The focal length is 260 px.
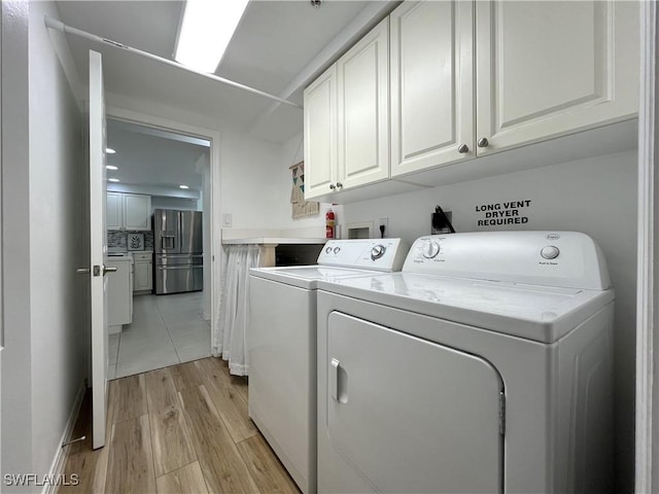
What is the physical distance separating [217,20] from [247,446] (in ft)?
7.10

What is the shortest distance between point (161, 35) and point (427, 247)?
194cm

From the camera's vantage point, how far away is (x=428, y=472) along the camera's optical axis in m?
0.65

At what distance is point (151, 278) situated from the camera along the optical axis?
570 cm

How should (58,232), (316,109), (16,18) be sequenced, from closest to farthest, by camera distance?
(16,18), (58,232), (316,109)

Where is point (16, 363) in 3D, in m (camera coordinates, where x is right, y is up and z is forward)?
(-0.94, -0.35, 0.79)

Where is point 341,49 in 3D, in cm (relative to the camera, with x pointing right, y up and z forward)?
(7, 114, 153)

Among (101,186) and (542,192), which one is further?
(101,186)

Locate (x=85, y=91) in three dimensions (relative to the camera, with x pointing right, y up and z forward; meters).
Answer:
(-1.84, 1.18, 1.99)

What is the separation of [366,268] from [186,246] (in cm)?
555

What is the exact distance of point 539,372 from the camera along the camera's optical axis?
468mm

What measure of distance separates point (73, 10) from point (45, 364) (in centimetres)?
176

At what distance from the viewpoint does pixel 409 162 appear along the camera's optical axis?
1.18m

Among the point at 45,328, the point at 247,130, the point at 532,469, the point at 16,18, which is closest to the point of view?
the point at 532,469

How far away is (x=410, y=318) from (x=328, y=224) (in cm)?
149

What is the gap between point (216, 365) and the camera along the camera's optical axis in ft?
7.59

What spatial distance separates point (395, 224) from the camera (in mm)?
1646

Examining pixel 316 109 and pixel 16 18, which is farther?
pixel 316 109

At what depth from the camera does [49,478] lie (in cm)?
110

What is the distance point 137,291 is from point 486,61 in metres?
6.81

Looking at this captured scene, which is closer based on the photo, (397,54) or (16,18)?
(16,18)

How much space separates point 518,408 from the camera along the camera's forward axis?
19.5 inches

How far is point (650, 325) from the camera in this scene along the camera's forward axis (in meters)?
0.39
